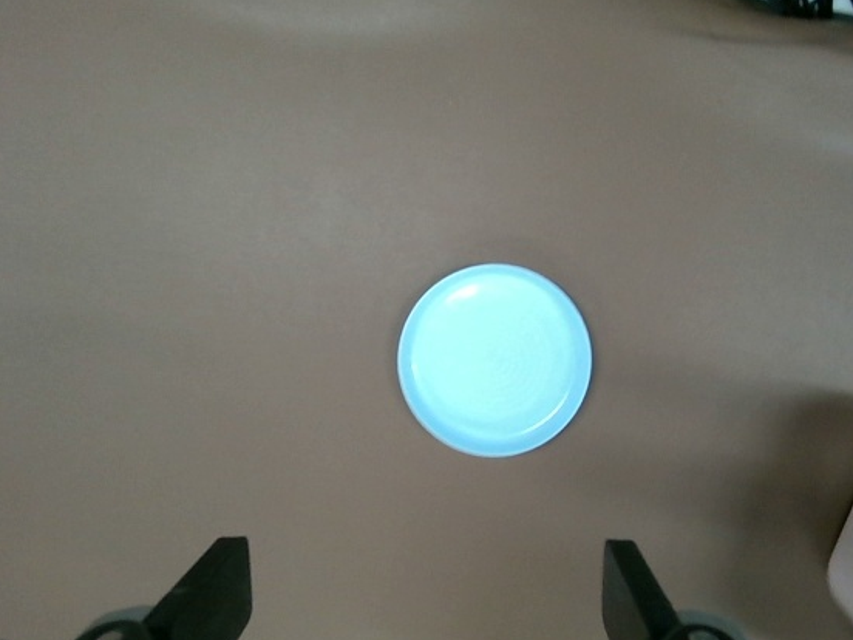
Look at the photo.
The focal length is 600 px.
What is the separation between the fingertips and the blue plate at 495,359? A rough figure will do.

43 centimetres

